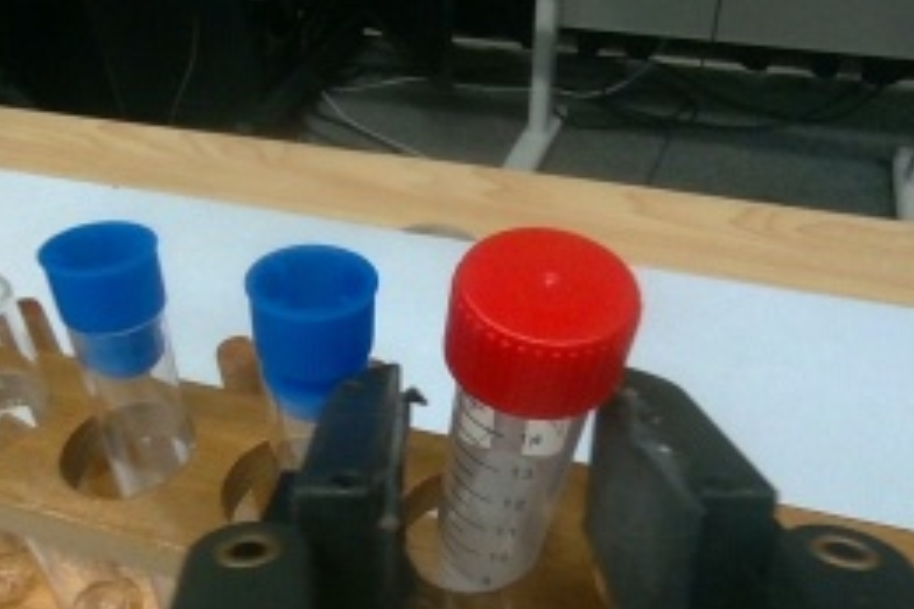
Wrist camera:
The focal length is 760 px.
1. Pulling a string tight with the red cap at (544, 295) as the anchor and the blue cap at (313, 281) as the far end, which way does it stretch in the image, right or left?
Left.
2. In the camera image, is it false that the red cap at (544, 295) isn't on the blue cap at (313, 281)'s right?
Yes.
